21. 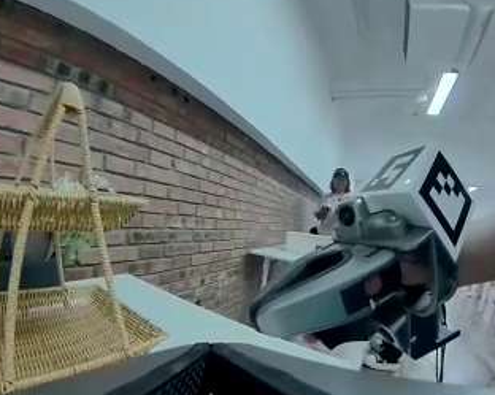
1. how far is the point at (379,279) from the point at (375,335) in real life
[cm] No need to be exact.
7 cm
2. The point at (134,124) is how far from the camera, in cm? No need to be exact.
74 cm
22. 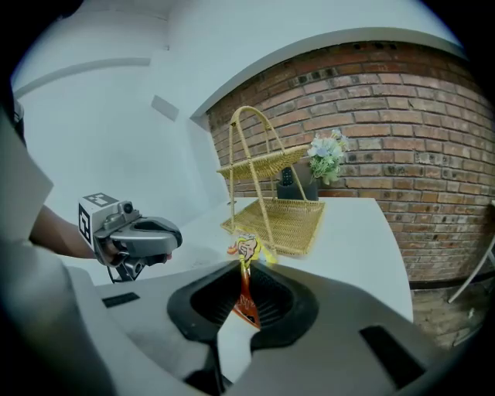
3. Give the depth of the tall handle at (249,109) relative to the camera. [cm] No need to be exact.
23 cm
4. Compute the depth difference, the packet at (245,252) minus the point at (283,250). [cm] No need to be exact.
-11 cm
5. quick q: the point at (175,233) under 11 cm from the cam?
no
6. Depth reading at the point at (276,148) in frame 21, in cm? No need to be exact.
155 cm
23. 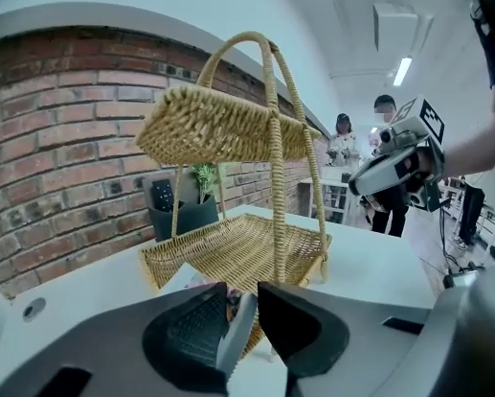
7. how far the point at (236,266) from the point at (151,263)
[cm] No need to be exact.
14 cm
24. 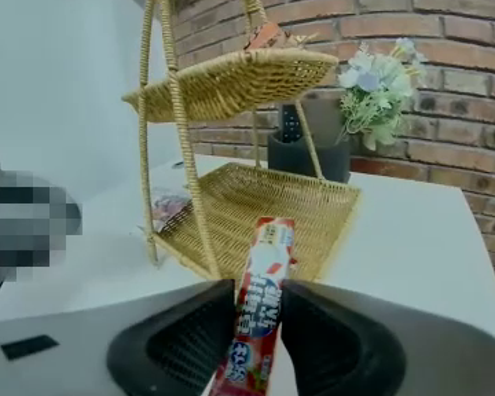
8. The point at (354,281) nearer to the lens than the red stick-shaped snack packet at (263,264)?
no
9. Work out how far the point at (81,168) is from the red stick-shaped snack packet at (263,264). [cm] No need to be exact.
83 cm
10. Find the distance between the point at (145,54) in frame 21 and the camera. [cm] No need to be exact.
65 cm
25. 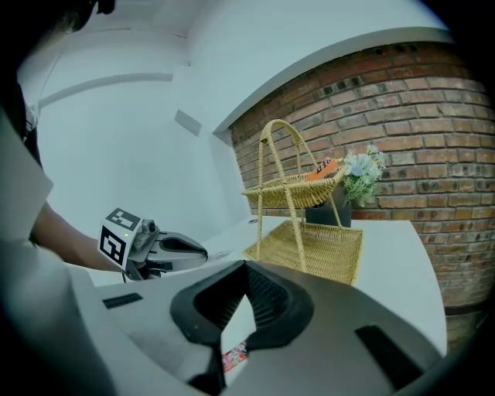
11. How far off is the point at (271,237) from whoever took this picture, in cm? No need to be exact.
36 cm
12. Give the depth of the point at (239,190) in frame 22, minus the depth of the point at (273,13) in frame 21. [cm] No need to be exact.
-52 cm
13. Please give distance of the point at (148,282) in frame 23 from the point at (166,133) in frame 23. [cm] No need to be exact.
16 cm
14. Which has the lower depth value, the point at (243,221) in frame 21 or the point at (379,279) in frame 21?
the point at (379,279) in frame 21
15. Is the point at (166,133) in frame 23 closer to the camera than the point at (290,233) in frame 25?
yes
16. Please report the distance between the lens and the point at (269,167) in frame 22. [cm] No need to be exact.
20 cm
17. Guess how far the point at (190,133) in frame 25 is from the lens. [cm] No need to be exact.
77 cm
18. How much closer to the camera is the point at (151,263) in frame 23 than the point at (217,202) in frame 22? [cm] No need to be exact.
77 cm
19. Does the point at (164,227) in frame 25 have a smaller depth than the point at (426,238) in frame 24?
no
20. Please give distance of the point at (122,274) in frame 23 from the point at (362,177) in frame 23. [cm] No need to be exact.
43 cm
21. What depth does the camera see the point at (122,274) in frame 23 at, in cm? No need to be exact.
20 cm
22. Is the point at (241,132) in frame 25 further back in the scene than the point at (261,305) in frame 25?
yes
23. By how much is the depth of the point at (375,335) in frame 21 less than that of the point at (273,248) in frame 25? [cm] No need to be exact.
15 cm
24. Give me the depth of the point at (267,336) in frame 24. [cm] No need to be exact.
11 cm
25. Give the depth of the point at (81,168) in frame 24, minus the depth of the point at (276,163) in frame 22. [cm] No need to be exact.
47 cm
